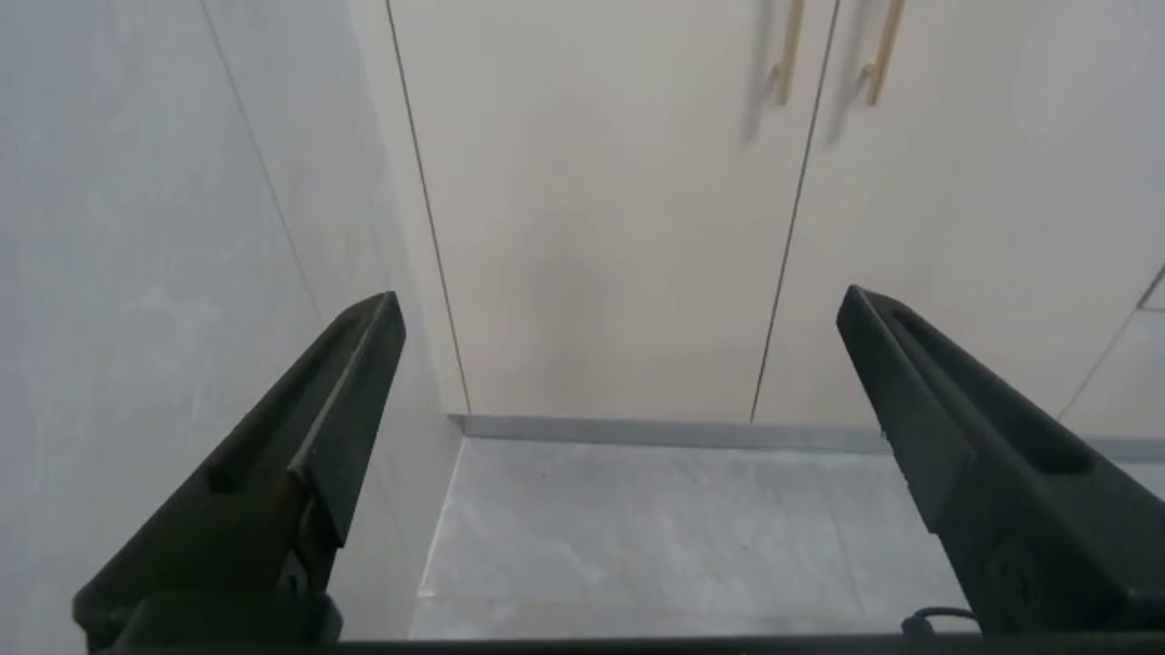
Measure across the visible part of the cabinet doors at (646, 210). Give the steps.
True size ~ 39.0 cm
Edges: (432, 210), (792, 210)
Apparent size = 792 - 432 = 360 px
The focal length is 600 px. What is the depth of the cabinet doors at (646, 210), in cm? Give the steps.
Distance from the camera = focal length * true size / apparent size = 600 * 39.0 / 360 = 65.0 cm
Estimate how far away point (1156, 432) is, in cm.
80.6
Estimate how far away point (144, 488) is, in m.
0.366
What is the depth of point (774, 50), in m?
0.535
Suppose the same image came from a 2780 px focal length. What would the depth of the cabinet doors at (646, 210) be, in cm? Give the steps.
Distance from the camera = focal length * true size / apparent size = 2780 * 39.0 / 360 = 301.2 cm
